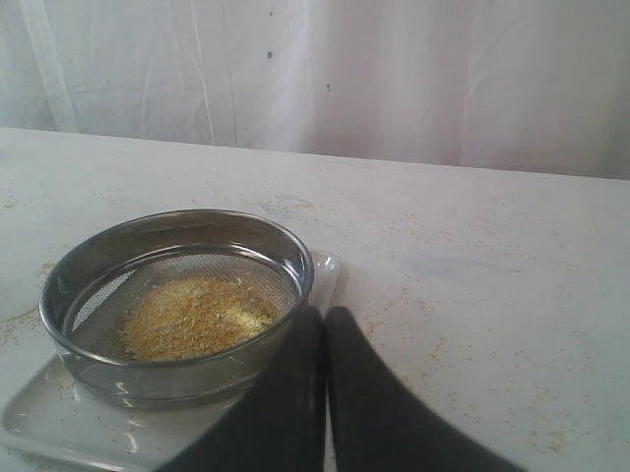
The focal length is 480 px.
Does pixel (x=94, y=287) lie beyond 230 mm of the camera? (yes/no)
yes

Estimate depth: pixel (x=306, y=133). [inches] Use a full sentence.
Relative to the camera, pixel (x=306, y=133) sits at a depth of 32.8 in.

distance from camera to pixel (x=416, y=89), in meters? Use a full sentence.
From where the picture was taken, pixel (x=416, y=89) is about 0.744 m away.

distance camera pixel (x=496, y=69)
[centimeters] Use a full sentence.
The range from the camera to pixel (x=496, y=69) is 69.9 cm.

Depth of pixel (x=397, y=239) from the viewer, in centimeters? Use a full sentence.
The depth of pixel (x=397, y=239) is 53.2 cm.

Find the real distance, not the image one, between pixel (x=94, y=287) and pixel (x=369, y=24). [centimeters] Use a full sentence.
As the crow flies, pixel (x=94, y=287) to pixel (x=369, y=24) is 53.2 cm.

